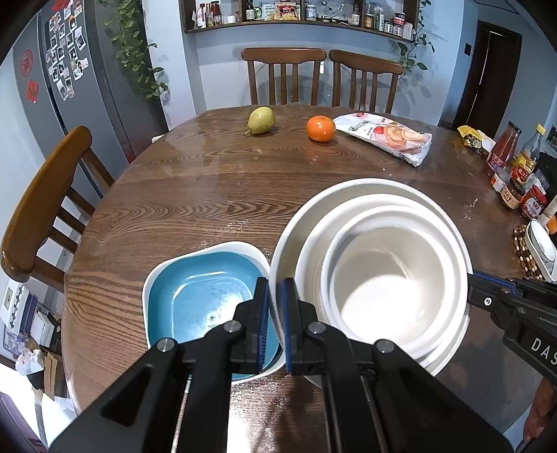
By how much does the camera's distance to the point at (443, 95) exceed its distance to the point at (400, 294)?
around 91.6 centimeters
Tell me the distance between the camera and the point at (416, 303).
around 11.3 centimeters
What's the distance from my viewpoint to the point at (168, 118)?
around 118.4 centimeters
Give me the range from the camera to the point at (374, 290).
around 12.7 centimeters
